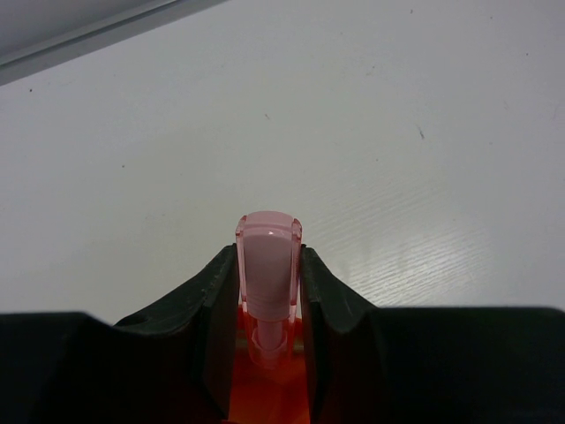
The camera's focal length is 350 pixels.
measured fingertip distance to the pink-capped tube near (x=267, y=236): 2 centimeters
